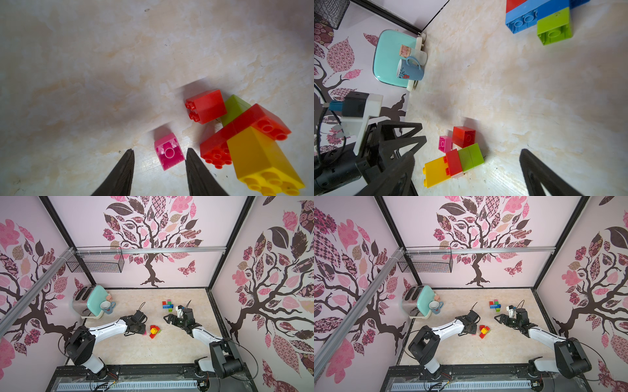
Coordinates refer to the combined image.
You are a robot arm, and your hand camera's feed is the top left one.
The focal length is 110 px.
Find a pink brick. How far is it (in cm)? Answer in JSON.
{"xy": [168, 153], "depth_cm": 15.1}
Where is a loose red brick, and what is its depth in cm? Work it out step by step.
Location: (206, 106)
Edge pixels: (189, 114), (222, 100)
Apparent size = √((222 - 189)² + (114 - 100)²) = 36 px
Actual size ≈ 4.9 cm
Distance = focal length · actual size / apparent size = 110 · 4.9 / 36 = 15.0 cm
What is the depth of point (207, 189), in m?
0.06
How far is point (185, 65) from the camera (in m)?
0.18
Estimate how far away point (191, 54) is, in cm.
17.7
